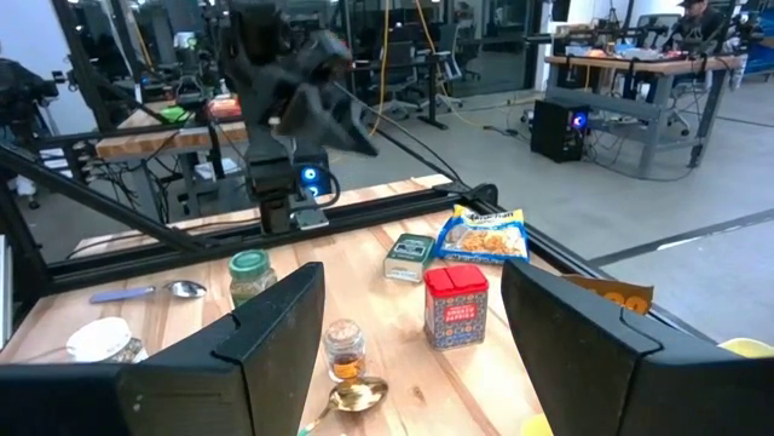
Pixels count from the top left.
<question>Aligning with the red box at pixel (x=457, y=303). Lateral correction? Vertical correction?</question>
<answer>Right by 67 millimeters, down by 181 millimeters.</answer>
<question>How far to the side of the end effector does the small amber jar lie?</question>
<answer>Left by 50 millimeters.</answer>
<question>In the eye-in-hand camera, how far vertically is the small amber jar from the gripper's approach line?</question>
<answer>Down by 207 millimeters.</answer>
